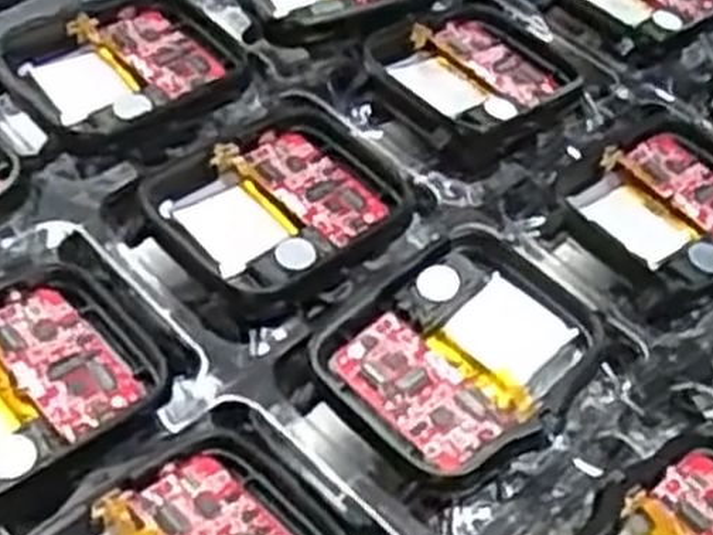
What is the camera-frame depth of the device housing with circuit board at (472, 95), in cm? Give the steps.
Opposite edges: (397, 21), (524, 142)
Real size across the line of sight ~ 3.8 cm
Apparent size = sqrt((524 - 397)**2 + (142 - 21)**2) = 175 px
Focal length ~ 1120 px
Depth = focal length * real size / apparent size = 1120 * 3.8 / 175 = 24.3 cm
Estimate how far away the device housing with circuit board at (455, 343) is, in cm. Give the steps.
Opposite edges: (545, 274), (375, 446)
Real size across the line of sight ~ 4.1 cm
Apparent size = sqrt((545 - 375)**2 + (446 - 274)**2) = 242 px
Depth = focal length * real size / apparent size = 1120 * 4.1 / 242 = 19.0 cm
